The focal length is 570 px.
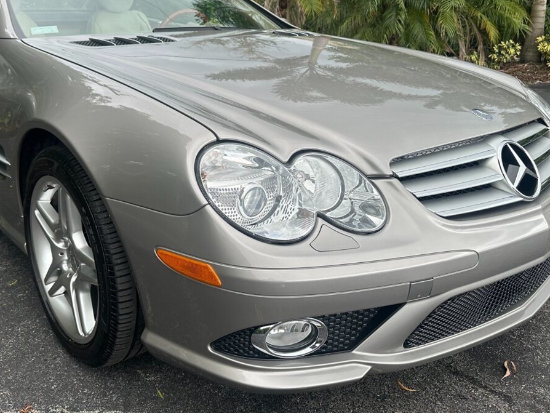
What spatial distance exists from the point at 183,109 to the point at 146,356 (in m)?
0.91

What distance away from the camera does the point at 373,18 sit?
25.4ft

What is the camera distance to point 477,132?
1683 millimetres

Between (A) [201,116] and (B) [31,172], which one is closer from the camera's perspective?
(A) [201,116]

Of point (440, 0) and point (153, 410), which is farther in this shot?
point (440, 0)

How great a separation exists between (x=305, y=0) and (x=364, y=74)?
6317mm

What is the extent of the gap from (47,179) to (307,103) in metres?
0.86

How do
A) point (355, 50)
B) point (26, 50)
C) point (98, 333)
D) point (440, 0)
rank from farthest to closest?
point (440, 0)
point (355, 50)
point (26, 50)
point (98, 333)

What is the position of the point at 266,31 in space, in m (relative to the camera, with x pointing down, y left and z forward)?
(-0.86, 0.04, 2.77)

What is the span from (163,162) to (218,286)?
335 millimetres

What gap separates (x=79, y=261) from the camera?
5.83 ft

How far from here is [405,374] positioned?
1904 millimetres

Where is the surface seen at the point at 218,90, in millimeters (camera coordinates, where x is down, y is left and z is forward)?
(-348, 170, 1694)

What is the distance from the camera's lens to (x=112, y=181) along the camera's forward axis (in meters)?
1.50

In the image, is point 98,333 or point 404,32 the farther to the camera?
point 404,32

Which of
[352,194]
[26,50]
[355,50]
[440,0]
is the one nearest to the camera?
[352,194]

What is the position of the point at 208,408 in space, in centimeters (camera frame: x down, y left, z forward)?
(60, 20, 173)

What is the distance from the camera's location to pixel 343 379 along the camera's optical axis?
143cm

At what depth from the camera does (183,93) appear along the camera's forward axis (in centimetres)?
164

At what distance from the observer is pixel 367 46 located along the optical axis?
261 cm

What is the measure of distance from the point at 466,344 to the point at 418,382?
1.09 feet

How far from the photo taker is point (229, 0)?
3.06 m

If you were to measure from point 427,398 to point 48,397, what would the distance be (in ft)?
3.79
